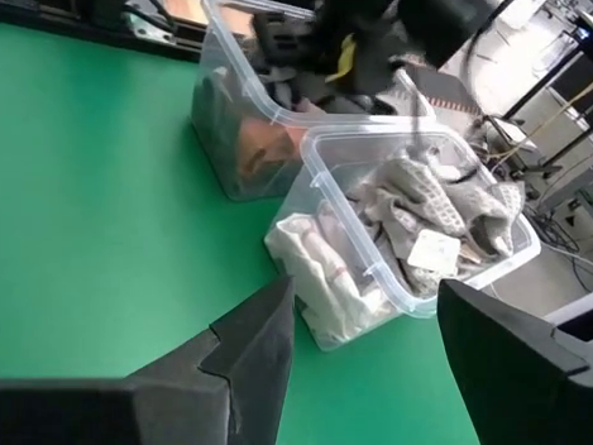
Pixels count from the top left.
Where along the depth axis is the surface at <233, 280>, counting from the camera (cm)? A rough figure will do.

36cm

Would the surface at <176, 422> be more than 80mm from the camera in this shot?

no

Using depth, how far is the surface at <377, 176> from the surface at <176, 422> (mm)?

296mm

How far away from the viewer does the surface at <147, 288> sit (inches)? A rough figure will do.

13in

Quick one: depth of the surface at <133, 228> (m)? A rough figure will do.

0.35m

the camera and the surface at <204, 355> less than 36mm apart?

no

